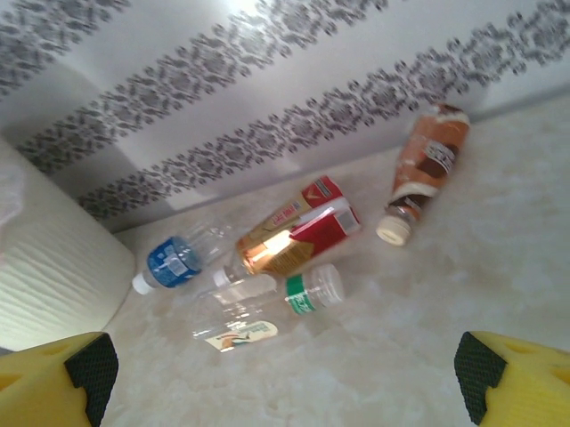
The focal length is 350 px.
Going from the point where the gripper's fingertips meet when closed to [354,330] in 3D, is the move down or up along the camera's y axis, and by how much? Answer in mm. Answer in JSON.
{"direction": "down", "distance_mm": 74}

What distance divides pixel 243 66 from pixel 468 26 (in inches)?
10.29

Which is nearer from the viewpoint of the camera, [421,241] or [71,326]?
[421,241]

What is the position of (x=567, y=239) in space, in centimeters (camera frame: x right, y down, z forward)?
(24.0, 1.9, 29.4)

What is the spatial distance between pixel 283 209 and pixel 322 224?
2.04 inches

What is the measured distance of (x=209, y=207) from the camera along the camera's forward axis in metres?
0.622

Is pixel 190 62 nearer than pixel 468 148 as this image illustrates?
No

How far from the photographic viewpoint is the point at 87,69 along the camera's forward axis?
18.89 inches

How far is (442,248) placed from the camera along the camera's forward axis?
34.7 centimetres

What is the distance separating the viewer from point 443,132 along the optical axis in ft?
1.221

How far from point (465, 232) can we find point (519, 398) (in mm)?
305

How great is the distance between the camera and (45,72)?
1.615ft

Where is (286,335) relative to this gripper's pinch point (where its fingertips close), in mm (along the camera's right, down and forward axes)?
(1, 91, 278)

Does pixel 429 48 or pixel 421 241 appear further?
pixel 429 48

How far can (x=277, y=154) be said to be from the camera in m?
0.542

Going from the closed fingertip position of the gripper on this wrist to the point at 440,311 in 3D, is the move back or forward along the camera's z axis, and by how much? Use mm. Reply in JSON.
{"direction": "forward", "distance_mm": 215}

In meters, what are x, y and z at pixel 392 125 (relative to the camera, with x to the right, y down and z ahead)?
(0.146, -0.125, 0.476)

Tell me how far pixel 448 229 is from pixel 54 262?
49.8cm

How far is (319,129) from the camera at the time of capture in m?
0.498

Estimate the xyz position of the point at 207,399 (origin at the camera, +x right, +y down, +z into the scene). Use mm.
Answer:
(-83, 193, 368)

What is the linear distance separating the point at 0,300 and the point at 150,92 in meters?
0.335

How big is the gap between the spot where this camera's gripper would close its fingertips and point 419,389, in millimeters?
236

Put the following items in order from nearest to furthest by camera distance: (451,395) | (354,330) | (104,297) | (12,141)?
(451,395), (354,330), (104,297), (12,141)

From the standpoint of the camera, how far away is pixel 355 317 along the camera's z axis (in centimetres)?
34.6

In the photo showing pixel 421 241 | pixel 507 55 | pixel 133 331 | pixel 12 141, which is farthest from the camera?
pixel 12 141

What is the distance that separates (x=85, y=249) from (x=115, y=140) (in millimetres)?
183

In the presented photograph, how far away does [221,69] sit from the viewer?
1.488 ft
